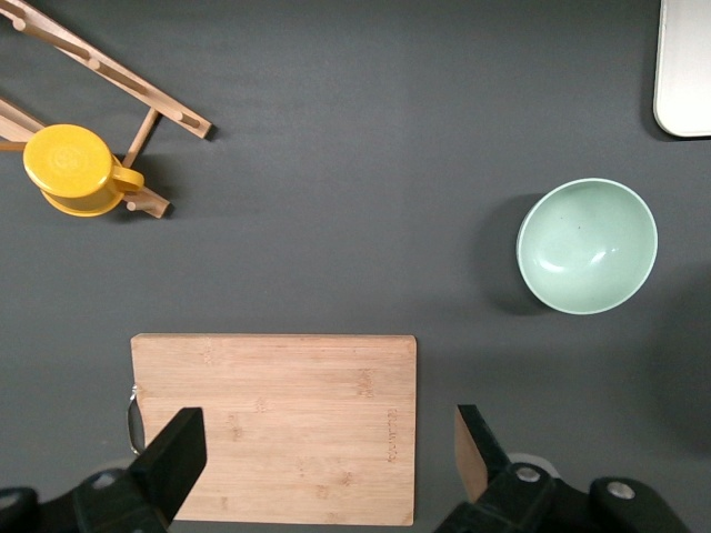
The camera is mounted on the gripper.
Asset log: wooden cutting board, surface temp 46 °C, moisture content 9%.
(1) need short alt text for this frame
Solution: Mug rack, bowl and cutting board on grey table
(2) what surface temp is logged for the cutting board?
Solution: 46 °C
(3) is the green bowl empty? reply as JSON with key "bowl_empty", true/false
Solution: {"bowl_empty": true}
(4) What's the z-distance of the board @ 273,426 from the camera in millimeters?
Solution: 508 mm
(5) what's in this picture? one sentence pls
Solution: A dark grey tabletop with a yellow mug on a wooden rack, a pale green bowl, a wooden cutting board and part of a white object at the top right, with black gripper parts along the bottom edge.
